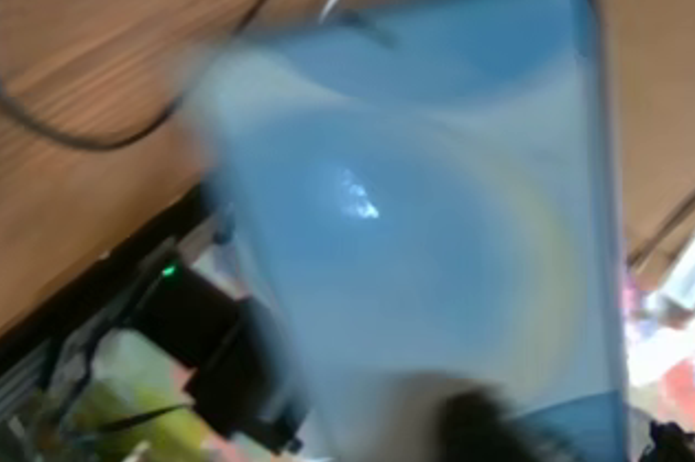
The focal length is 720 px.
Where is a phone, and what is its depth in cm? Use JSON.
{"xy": [405, 130], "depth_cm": 13.2}
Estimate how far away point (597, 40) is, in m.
0.123
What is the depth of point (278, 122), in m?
0.131
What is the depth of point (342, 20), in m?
0.124
